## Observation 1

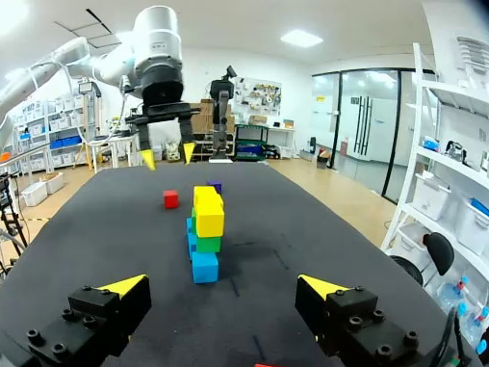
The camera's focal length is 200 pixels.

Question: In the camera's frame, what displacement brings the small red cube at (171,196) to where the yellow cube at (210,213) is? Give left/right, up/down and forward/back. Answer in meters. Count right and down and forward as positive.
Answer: 0.102, 0.029, -0.194

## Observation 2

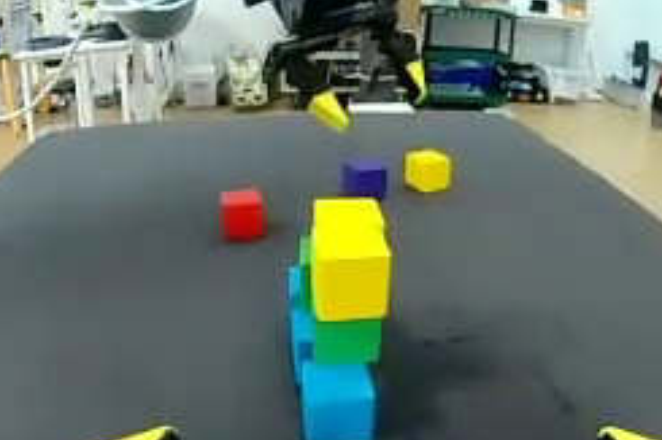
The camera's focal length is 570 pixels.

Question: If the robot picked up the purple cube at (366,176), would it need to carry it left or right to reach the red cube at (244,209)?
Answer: left

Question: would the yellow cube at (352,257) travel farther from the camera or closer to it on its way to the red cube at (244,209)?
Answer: farther

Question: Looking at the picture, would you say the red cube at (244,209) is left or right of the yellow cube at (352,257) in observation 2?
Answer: left

